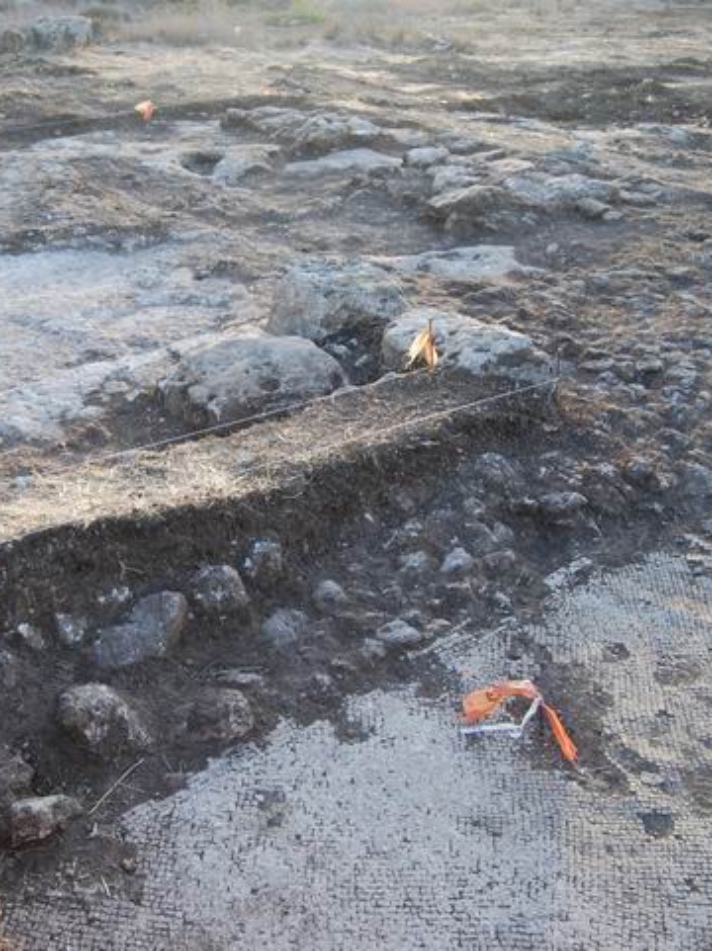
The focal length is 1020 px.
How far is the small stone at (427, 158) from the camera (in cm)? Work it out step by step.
Endpoints: (404, 159), (450, 153)
Real size ~ 37.0 cm
Apparent size = sqrt((450 - 404)**2 + (159 - 153)**2) = 46 px
Depth = focal length * real size / apparent size = 1020 * 37.0 / 46 = 820.4 cm
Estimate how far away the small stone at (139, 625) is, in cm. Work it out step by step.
Endpoints: (99, 666), (185, 595)
Real size ~ 36.0 cm
Apparent size = sqrt((185 - 99)**2 + (666 - 595)**2) = 112 px
Depth = focal length * real size / apparent size = 1020 * 36.0 / 112 = 327.9 cm
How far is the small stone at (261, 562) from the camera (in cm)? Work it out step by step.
Endpoints: (265, 537), (265, 587)
Real size ~ 17.5 cm
Apparent size = 587 - 537 = 50 px
Depth = focal length * real size / apparent size = 1020 * 17.5 / 50 = 357.0 cm
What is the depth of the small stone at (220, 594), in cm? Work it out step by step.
Endpoints: (191, 595), (249, 595)
Real size ~ 19.6 cm
Apparent size = 249 - 191 = 58 px
Depth = focal length * real size / apparent size = 1020 * 19.6 / 58 = 344.7 cm
